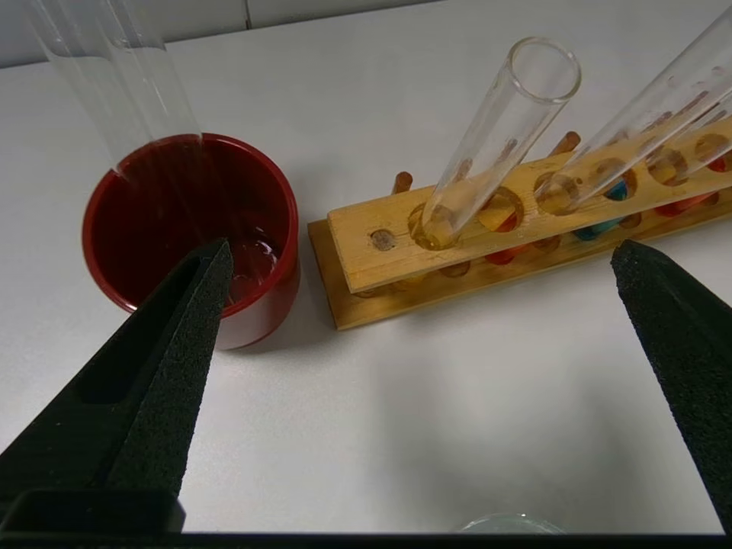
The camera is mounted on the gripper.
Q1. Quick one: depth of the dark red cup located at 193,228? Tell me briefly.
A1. Around 0.243 m.

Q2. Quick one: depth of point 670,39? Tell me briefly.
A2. Around 0.366 m.

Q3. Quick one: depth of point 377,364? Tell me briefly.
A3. Around 0.272 m.

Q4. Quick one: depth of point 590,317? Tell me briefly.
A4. Around 0.290 m.

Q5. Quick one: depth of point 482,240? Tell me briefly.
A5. Around 0.205 m.

